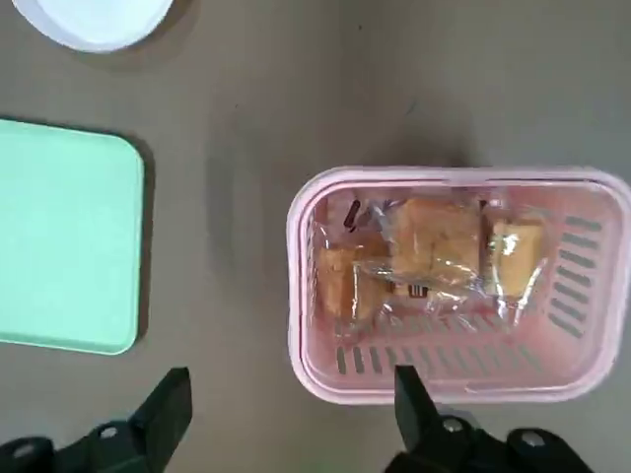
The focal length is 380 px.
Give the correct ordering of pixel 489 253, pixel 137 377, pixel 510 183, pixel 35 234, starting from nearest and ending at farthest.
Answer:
pixel 510 183 → pixel 489 253 → pixel 35 234 → pixel 137 377

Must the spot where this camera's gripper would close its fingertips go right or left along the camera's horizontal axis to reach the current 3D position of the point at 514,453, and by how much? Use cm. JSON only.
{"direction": "right", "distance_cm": 5.6}

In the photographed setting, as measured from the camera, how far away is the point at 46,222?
0.44 metres

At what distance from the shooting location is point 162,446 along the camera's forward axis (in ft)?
0.39

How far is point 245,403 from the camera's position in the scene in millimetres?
497

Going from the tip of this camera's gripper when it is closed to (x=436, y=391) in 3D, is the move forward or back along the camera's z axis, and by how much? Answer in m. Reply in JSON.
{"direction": "forward", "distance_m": 0.167}

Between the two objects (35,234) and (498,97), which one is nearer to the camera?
(498,97)

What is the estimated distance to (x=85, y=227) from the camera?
44.5cm

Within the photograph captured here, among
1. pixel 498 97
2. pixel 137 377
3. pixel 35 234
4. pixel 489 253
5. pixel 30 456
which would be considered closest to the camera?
pixel 30 456

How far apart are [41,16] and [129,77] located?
0.325ft

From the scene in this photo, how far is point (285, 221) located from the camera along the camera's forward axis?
44.5 cm

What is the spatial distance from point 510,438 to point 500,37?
43.0 cm

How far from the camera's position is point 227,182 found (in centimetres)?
43.6

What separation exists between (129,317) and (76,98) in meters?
0.26

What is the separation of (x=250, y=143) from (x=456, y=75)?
23.6 cm

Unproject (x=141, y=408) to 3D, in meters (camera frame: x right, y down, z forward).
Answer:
(-0.053, 0.052, 0.115)

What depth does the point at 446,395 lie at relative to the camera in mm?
320

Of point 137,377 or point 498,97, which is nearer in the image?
point 498,97

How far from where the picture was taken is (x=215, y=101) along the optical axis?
1.368ft

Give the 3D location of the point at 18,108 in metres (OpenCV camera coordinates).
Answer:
(-0.329, -0.143, 0.417)

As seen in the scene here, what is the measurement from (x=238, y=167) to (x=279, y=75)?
0.11m

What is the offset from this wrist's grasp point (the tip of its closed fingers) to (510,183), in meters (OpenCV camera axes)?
(0.153, -0.095, 0.127)

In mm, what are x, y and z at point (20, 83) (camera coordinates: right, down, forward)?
(-322, -168, 412)

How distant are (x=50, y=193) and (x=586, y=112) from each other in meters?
0.61

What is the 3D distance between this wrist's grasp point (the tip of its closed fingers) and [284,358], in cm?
34.3

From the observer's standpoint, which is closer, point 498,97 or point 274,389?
point 498,97

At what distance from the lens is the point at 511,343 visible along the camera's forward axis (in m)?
0.40
